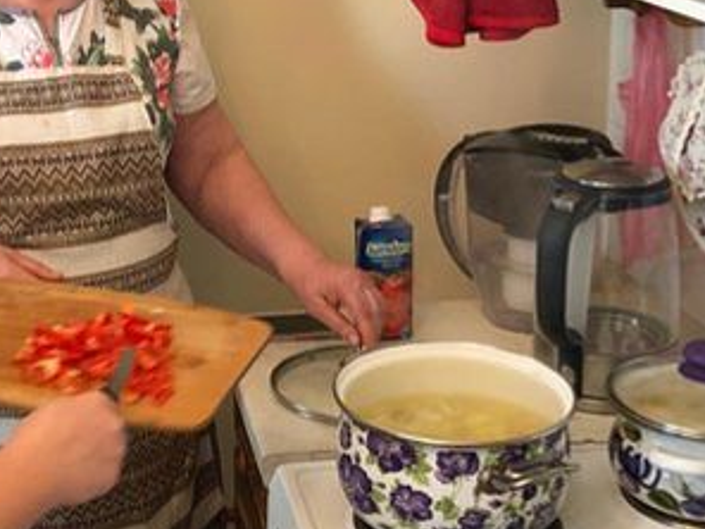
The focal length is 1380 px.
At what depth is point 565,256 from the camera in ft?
4.77

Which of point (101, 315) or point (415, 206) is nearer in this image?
point (101, 315)

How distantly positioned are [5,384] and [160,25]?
53 cm

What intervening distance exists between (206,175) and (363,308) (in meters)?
0.25

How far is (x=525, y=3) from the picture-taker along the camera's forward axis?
1.51 metres

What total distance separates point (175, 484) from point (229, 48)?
58cm

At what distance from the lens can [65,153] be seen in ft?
4.79

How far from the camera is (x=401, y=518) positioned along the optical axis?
1.17 metres

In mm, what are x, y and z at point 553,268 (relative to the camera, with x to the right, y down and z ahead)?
(204, 3, 1460)

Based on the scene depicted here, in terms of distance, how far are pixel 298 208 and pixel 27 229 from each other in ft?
1.68

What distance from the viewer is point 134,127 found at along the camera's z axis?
1503 millimetres

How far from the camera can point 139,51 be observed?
152 cm

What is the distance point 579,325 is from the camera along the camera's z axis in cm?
153

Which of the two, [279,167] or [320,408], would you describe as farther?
[279,167]

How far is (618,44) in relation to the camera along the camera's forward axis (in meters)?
1.92

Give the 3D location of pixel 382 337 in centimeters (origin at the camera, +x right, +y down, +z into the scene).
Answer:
(3, 8, 164)

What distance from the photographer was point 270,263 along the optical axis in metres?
1.63

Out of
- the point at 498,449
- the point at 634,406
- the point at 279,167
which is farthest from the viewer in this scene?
the point at 279,167

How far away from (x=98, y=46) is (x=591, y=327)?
625 mm

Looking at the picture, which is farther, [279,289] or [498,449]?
[279,289]

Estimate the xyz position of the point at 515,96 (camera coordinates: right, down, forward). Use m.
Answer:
(0.22, -0.23, 1.93)

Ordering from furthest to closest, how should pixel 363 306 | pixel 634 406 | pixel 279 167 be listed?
pixel 279 167
pixel 363 306
pixel 634 406

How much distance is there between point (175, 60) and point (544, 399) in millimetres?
586
